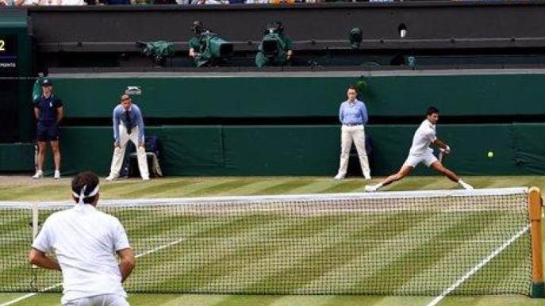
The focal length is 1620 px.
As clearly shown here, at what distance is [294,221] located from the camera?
2756 cm

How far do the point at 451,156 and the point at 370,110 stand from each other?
2073 mm

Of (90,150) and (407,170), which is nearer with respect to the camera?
(407,170)

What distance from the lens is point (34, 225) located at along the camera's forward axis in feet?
66.7

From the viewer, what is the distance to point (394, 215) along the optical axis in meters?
27.8

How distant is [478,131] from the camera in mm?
35691

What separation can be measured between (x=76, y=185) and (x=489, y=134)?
23525 millimetres

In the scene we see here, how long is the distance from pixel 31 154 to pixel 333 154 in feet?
23.1

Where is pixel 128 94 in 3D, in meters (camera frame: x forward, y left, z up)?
(36.11, 3.20, 1.29)

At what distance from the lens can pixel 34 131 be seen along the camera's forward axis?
37.6 metres

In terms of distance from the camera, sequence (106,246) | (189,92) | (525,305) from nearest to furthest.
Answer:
1. (106,246)
2. (525,305)
3. (189,92)

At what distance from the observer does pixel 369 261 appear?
22854 millimetres

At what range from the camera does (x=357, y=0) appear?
38.6 m

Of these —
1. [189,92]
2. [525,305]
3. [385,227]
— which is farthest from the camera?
[189,92]

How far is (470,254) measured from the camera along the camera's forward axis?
2319 centimetres

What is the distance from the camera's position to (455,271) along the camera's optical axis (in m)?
21.7

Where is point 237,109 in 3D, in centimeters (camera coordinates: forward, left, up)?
(3675, 79, 100)

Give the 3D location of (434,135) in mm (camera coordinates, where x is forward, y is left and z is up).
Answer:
(31071, -3101, 327)

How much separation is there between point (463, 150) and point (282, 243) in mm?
11757

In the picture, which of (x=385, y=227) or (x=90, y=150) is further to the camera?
(x=90, y=150)

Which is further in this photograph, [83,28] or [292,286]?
[83,28]

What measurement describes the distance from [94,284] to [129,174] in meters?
23.9

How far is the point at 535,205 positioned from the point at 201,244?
696cm
